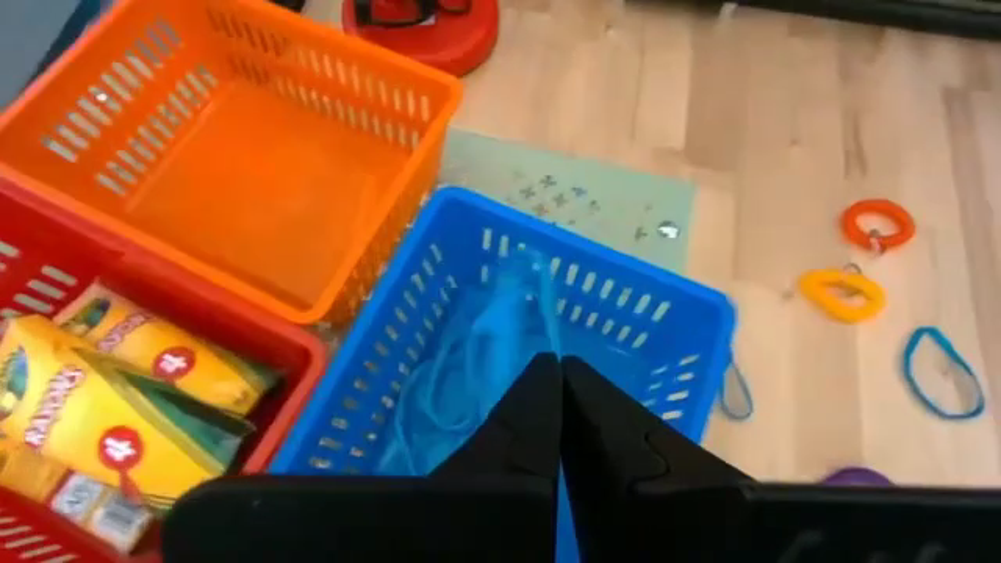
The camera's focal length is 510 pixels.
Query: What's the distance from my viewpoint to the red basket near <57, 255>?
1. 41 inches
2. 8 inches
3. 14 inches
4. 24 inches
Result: 2
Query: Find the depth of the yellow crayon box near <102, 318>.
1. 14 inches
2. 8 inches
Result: 2
